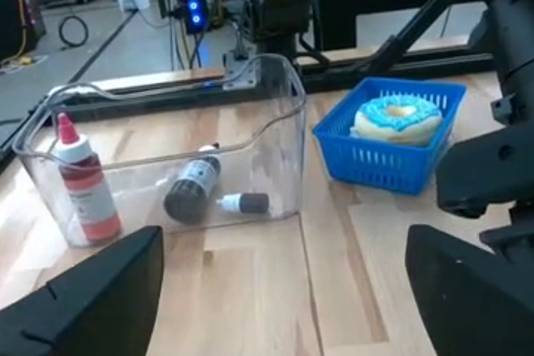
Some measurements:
Q1. To pan the camera from the frosted doughnut toward the small red-capped bottle at [83, 177], which way should it not turn, right or left?
A) left
B) right
A1. B

Q2. A point further along the ray from the frosted doughnut past the small red-capped bottle at [83, 177] lies on which side of the small red-capped bottle at [83, 177], left or right?
A) right
B) left
A2. B

